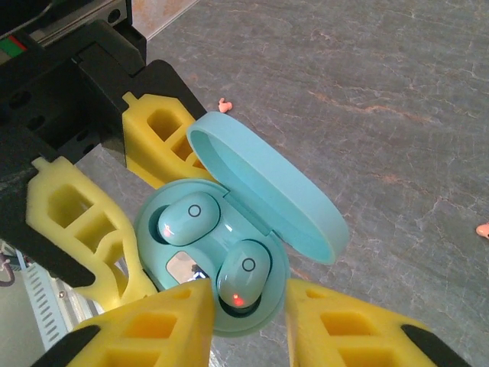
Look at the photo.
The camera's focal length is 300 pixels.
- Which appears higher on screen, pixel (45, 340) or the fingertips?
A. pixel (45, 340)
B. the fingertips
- B.
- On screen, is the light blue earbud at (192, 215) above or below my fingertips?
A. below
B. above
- B.
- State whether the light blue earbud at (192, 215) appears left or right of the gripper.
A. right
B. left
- B.
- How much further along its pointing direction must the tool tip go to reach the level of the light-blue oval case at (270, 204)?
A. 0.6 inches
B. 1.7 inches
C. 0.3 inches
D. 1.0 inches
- D.
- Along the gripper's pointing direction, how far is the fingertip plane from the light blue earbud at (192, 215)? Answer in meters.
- 0.015 meters
